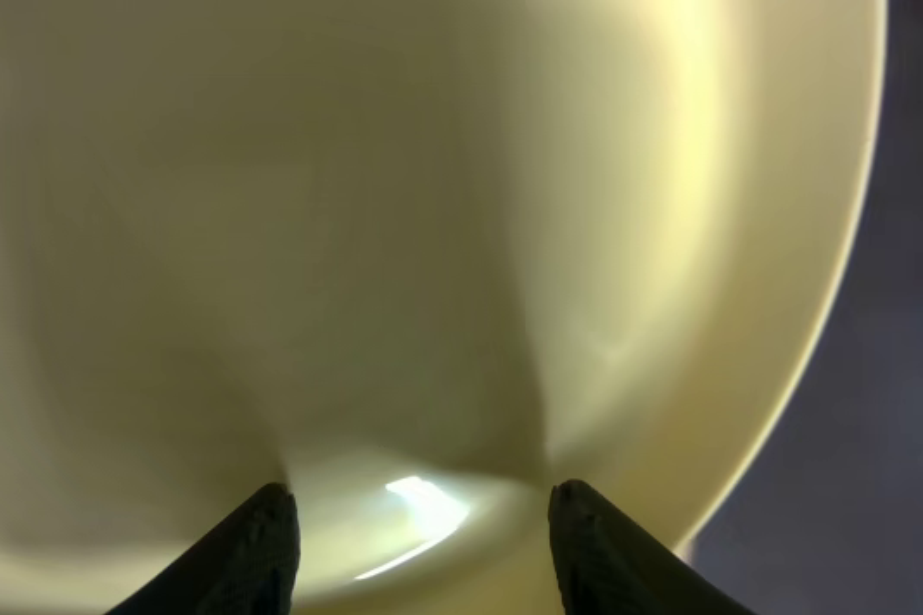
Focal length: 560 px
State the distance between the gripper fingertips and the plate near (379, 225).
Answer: 0.048 m
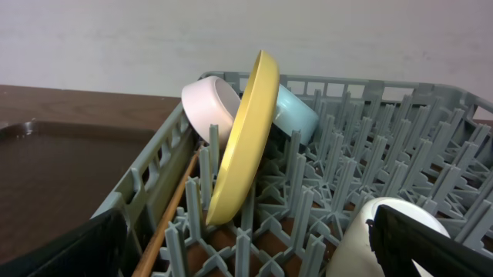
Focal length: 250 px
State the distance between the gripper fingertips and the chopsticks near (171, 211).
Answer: 0.215 m
